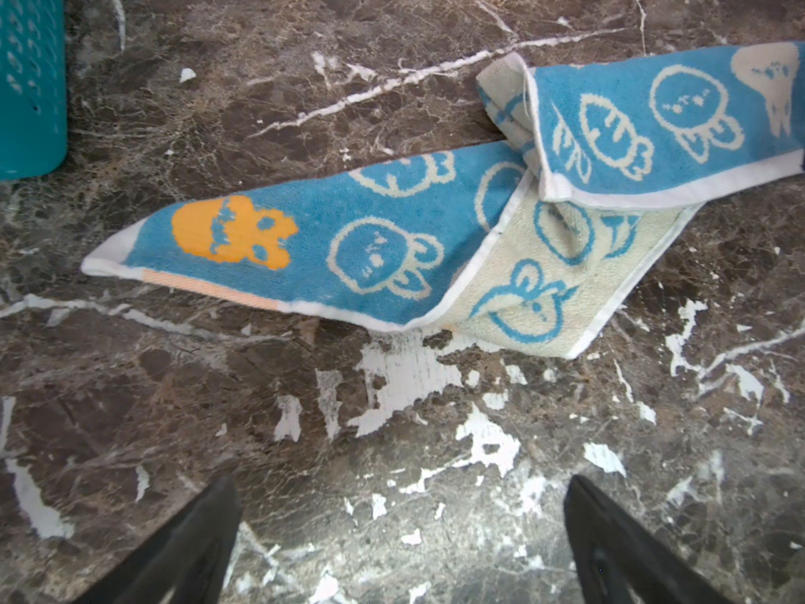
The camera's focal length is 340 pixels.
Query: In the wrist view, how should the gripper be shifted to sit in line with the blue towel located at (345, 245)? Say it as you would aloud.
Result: three centimetres to the left, three centimetres up
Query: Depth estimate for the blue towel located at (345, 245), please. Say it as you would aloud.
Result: nineteen centimetres
